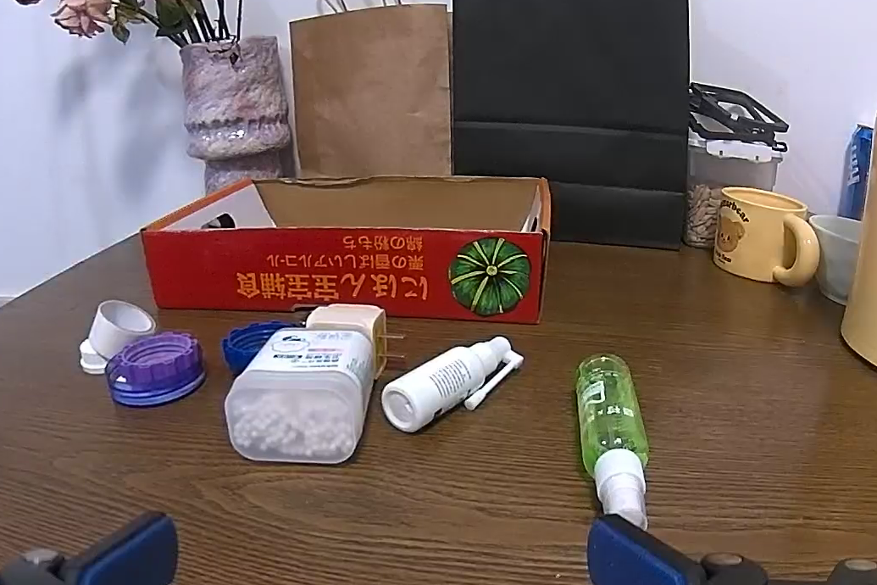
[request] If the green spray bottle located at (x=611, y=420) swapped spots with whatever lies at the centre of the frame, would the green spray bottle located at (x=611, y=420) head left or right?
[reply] Left.
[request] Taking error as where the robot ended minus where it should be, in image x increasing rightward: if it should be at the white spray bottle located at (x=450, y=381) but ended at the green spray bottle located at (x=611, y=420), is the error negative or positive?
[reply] Positive.
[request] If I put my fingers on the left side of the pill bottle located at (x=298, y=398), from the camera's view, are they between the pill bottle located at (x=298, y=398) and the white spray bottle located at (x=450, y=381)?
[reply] No.
